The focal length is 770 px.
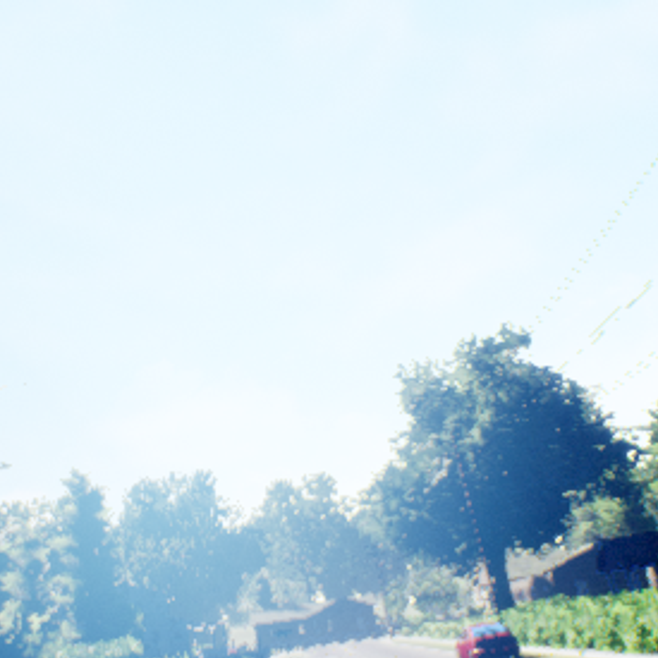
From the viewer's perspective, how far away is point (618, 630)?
28.9 m

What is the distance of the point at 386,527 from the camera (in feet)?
233

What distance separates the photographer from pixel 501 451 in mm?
59668

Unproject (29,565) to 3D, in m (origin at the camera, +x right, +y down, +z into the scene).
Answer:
(-28.35, 22.58, 67.47)

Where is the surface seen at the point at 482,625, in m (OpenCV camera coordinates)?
(6.17, 12.69, 33.56)

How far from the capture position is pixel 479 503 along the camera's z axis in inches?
2394

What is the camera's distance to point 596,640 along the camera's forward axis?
31.4m

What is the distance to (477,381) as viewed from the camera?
63.2 meters

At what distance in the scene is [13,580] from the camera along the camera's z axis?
67.0 meters

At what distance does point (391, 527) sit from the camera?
221 ft

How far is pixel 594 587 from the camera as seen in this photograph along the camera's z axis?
265ft
